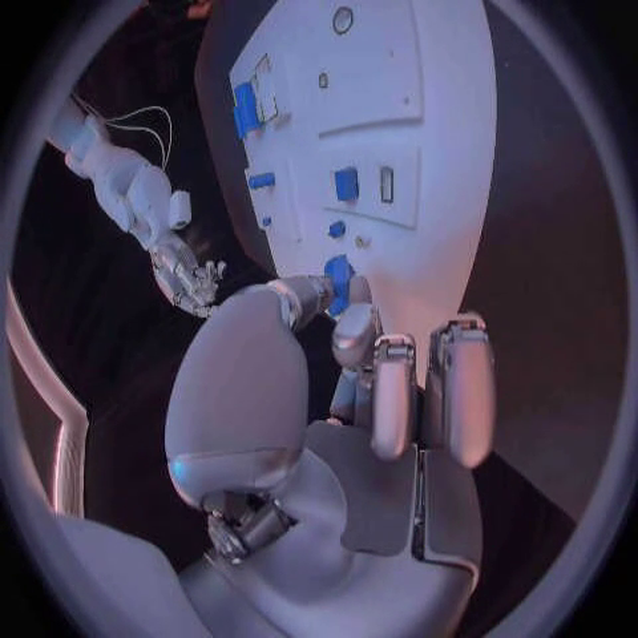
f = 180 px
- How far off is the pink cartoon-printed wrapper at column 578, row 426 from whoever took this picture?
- not in frame
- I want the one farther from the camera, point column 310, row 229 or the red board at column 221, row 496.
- not in the image
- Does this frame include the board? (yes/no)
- yes
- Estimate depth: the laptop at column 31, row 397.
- not in the image
